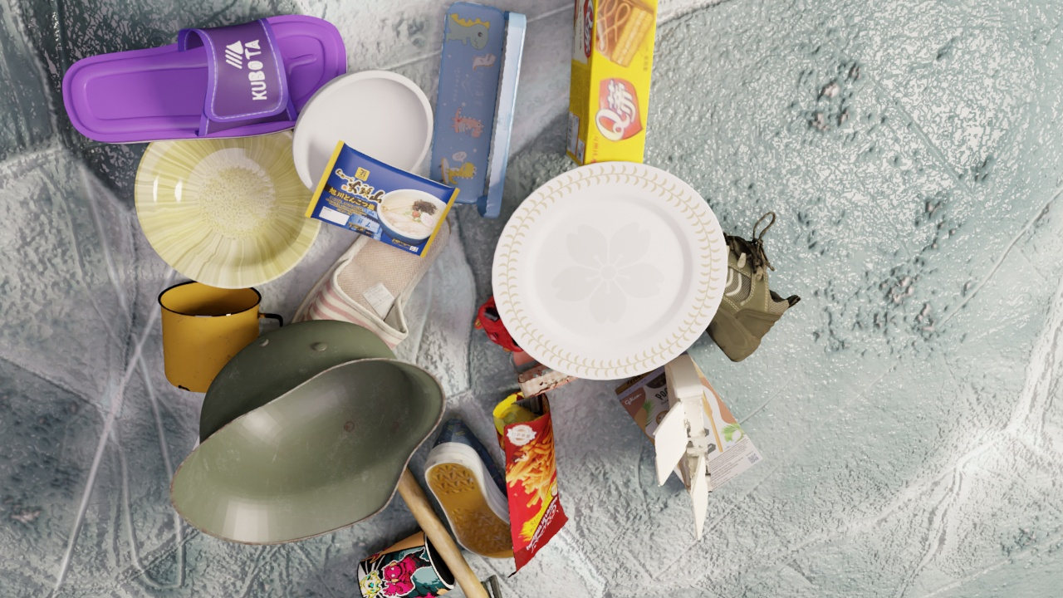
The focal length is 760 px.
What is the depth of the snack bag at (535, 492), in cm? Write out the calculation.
Edges: (515, 392), (537, 551)
True size across the line of sight ≈ 19.5 cm
Apparent size = √((537 - 515)² + (551 - 392)²) = 161 px
Depth = focal length · true size / apparent size = 760 · 19.5 / 161 = 92.0 cm
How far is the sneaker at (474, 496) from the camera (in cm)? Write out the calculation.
Edges: (442, 427), (511, 557)
True size across the line of sight ≈ 18.4 cm
Apparent size = √((511 - 442)² + (557 - 427)²) = 147 px
Depth = focal length · true size / apparent size = 760 · 18.4 / 147 = 95.1 cm
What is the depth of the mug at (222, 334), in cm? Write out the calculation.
Edges: (161, 323), (281, 323)
True size across the line of sight ≈ 13.0 cm
Apparent size = 281 - 161 = 120 px
Depth = focal length · true size / apparent size = 760 · 13.0 / 120 = 82.3 cm
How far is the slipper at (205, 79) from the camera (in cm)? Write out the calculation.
Edges: (63, 104), (346, 64)
True size across the line of sight ≈ 27.0 cm
Apparent size = √((346 - 63)² + (104 - 64)²) = 286 px
Depth = focal length · true size / apparent size = 760 · 27.0 / 286 = 71.7 cm
